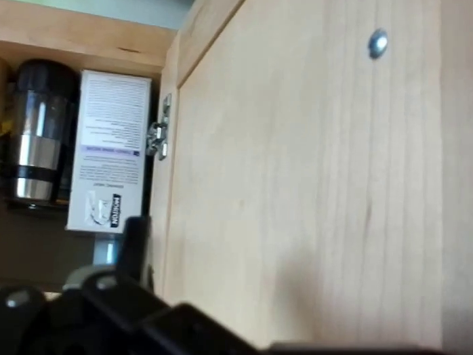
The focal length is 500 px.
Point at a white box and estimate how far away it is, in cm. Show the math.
Pixel: (106, 194)
Edge pixels: (102, 232), (118, 75)
Span in the image = sqrt((118 - 102)^2 + (232 - 75)^2) = 158 px
Actual span ≈ 16.2 cm
Distance from the camera = focal length * actual span / span in the image = 500 * 16.2 / 158 = 51.3 cm
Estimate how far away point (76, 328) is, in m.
0.11
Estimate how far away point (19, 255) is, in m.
0.66
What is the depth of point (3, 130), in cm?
55.9
